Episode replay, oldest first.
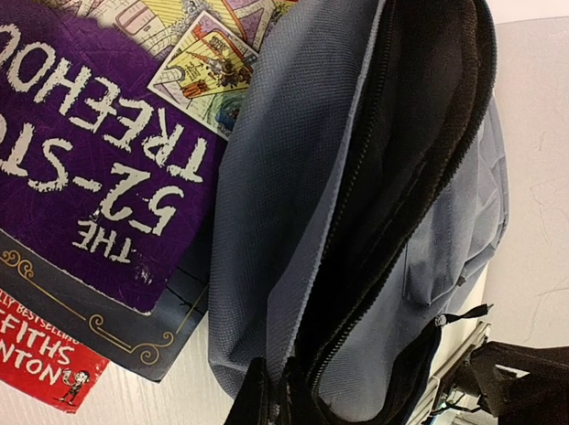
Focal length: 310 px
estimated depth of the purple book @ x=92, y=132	0.077m.
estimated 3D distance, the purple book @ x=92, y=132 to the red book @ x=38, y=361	0.103m.
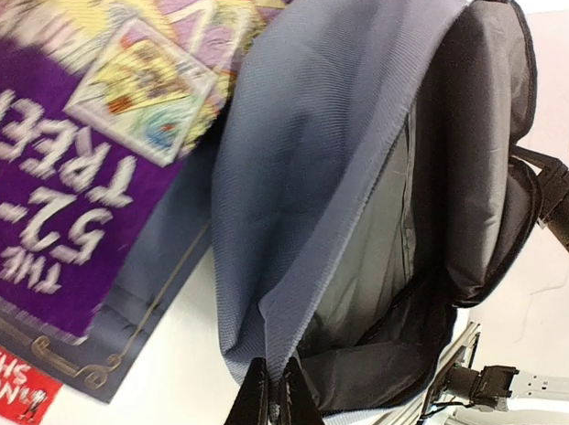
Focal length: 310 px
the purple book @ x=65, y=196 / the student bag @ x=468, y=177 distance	0.246m.
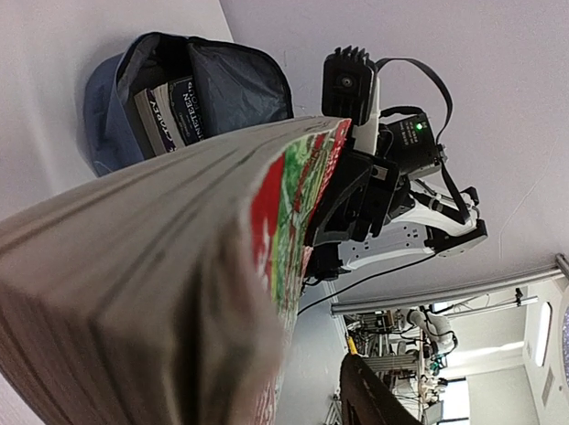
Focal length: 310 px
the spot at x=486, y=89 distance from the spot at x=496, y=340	4.927m.
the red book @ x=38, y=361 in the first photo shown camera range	0.095m.
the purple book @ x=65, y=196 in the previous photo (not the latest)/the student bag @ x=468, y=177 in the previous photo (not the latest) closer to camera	The purple book.
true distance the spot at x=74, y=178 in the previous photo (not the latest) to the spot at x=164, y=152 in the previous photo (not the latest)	0.031m.
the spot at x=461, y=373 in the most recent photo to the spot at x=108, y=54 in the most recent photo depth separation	3.891m.
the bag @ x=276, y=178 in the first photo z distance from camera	0.101m.
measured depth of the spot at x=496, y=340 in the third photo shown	3.876m.
